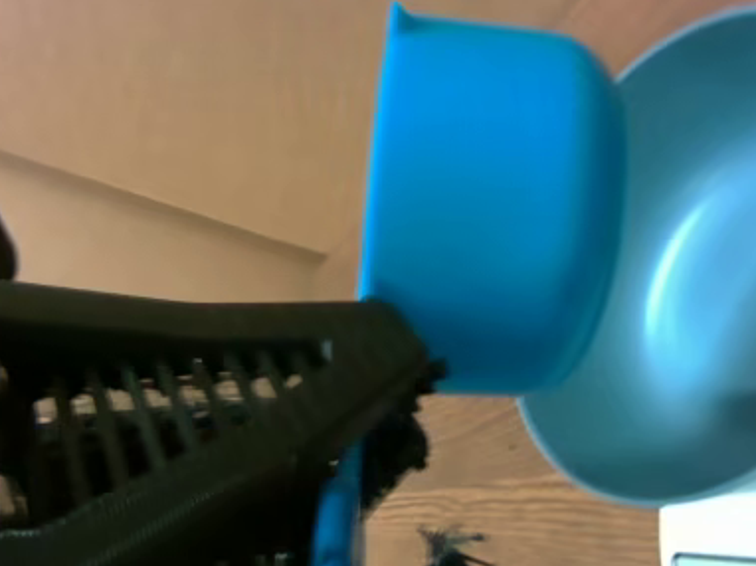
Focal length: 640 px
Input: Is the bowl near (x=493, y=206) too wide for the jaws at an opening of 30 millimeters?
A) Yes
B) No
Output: A
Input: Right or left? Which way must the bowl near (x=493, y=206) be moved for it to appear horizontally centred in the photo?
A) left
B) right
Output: A
